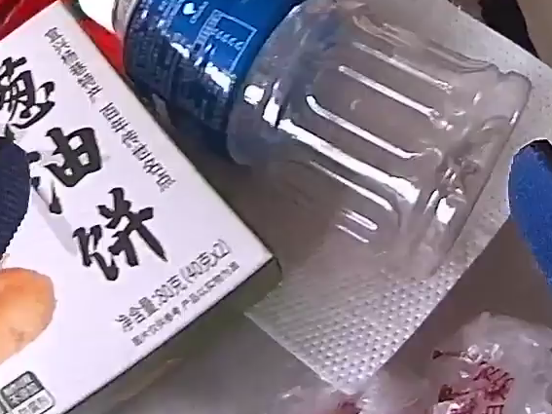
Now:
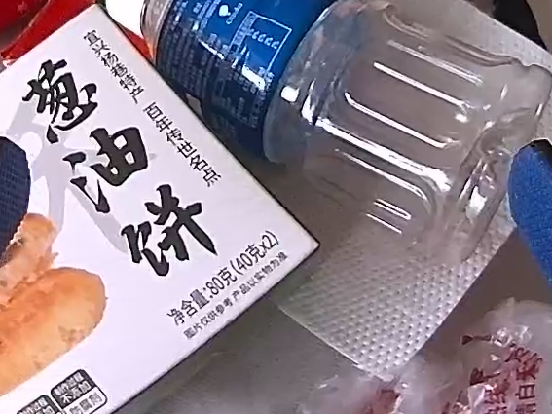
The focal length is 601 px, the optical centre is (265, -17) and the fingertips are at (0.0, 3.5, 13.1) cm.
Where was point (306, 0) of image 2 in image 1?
out of view
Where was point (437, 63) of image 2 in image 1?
[407, 69]
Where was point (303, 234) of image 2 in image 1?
[257, 243]
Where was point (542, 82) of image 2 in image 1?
[519, 90]
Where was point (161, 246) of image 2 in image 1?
[111, 251]
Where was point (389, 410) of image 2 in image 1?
out of view
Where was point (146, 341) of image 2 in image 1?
[94, 346]
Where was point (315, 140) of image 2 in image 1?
[279, 145]
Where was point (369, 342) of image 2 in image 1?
[334, 354]
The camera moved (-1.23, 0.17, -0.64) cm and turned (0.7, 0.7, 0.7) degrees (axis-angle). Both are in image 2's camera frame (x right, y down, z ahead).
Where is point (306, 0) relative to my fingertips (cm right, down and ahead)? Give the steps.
In image 1: out of view, so can't triangulate
Depth by eye ≈ 18.6 cm
Right of the camera = (x - centre x) × depth / focal length = (306 - 265) × 18.6 / 601 = 1.3 cm
Down from the camera = (y - centre y) × depth / focal length = (0 - (-17)) × 18.6 / 601 = 0.5 cm
Offset = (right, down, depth) - fingertips = (1.3, 0.5, 18.6) - (0.0, 3.5, 13.1) = (1.3, -3.0, 5.5) cm
Would closing now pinch that exact spot? no
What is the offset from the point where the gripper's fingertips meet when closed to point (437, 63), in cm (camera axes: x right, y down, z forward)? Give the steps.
In image 1: (407, 69)
Lens distortion: too large to triangulate
Depth by eye ≈ 17.0 cm
Right of the camera ≈ 5.0 cm
Down from the camera ≈ 2.4 cm
Offset = (right, down, depth) - fingertips = (5.0, 2.4, 17.0) - (0.0, 3.5, 13.1) = (5.0, -1.1, 3.9) cm
Would closing now pinch that exact spot? no
